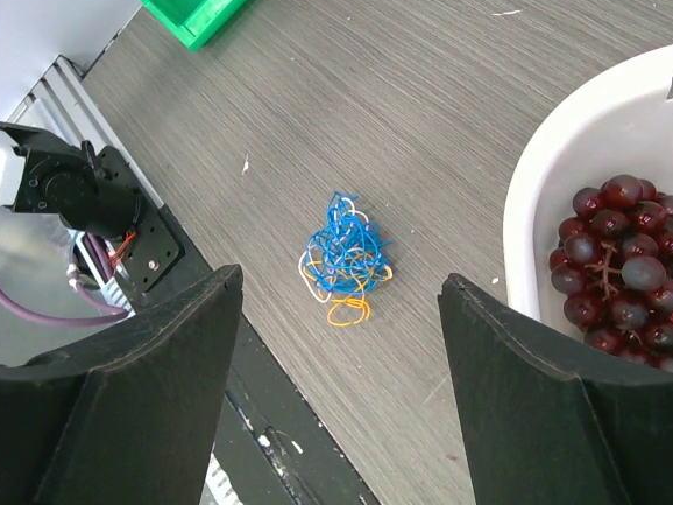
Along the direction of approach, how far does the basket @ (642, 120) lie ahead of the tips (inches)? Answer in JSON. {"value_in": 4.5}
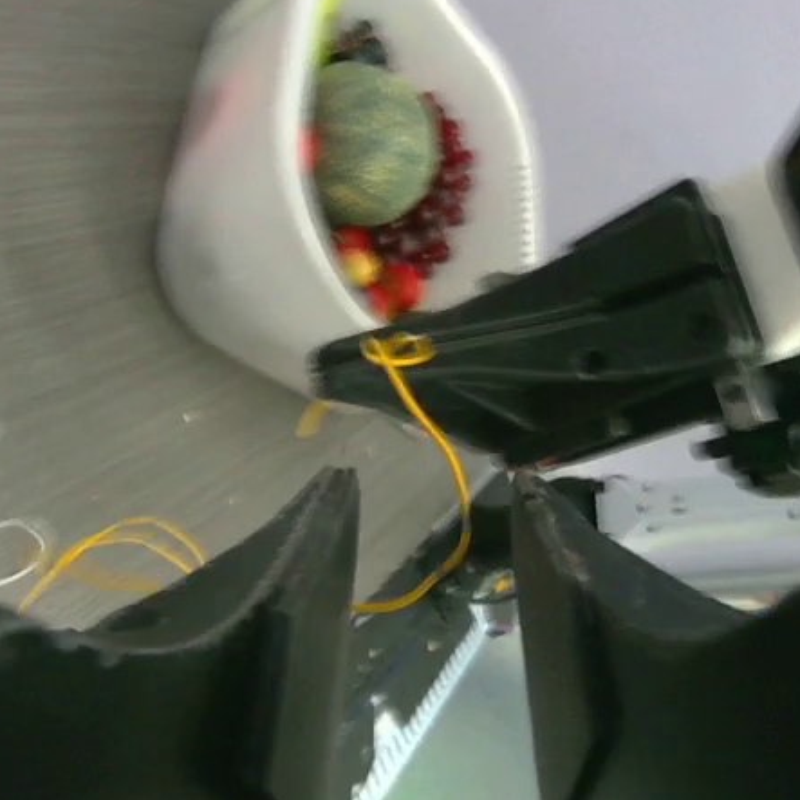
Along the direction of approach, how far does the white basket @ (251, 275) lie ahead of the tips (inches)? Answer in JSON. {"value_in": 8.8}
